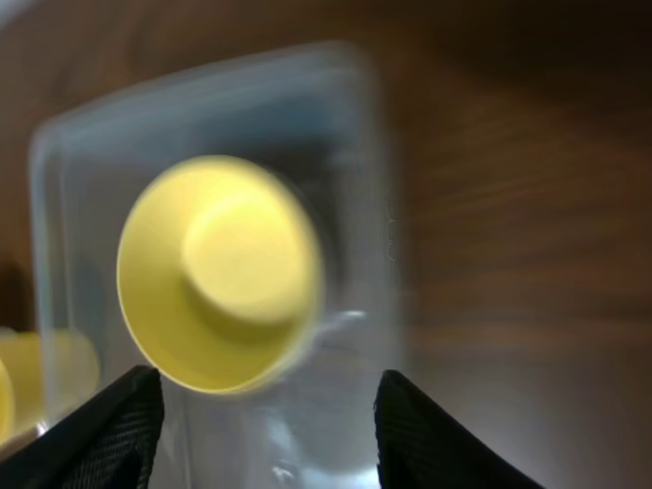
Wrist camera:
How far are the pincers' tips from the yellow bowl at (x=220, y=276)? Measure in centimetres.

16.8 cm.

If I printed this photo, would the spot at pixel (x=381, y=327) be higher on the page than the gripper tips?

Yes.

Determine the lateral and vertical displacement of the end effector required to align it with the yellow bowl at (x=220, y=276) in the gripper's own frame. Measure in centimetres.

It's 2.6 cm to the left and 5.5 cm down.

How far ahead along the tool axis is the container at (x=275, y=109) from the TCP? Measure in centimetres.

It's 21.2 cm.

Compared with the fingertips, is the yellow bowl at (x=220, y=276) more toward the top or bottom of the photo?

The yellow bowl at (x=220, y=276) is closer to the top edge than the fingertips.

